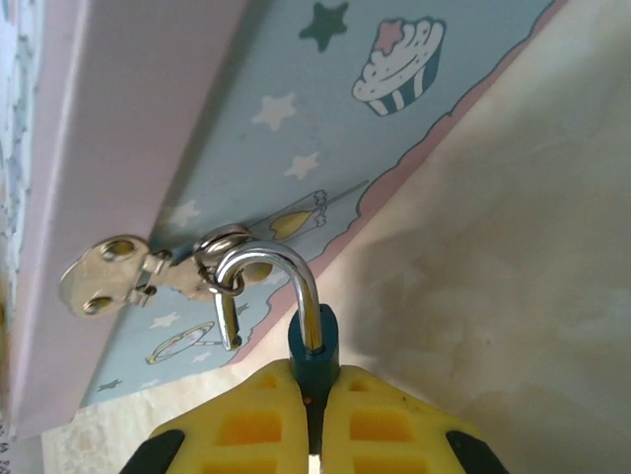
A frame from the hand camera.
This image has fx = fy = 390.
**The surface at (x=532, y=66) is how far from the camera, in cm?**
7.6cm

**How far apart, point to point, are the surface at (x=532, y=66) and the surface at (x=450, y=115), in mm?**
17mm

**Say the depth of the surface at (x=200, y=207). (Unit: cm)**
6.9cm

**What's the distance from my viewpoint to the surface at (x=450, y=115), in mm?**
83mm

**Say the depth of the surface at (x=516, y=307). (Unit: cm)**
7.9cm

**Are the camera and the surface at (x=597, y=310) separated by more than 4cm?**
Yes

